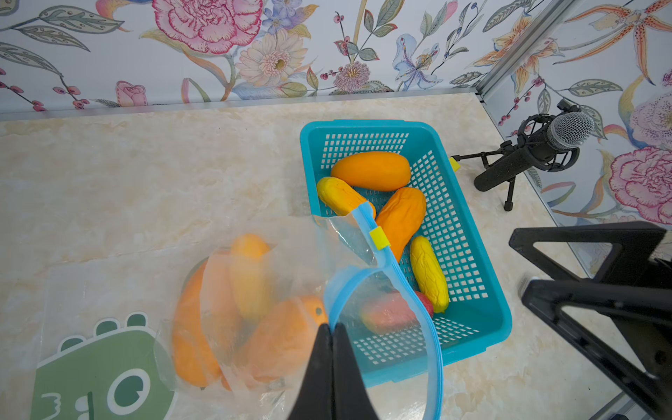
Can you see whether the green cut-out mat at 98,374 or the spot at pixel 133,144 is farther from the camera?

The spot at pixel 133,144, it's more distant.

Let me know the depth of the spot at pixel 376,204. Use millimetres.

Around 460 mm.

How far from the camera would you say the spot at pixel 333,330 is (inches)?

Estimated at 3.5 in.

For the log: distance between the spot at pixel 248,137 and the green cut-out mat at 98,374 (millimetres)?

Somewhere around 383 mm.

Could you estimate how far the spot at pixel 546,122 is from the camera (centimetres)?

40.3 cm or so.

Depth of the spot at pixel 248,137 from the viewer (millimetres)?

Somewhere near 462 mm.

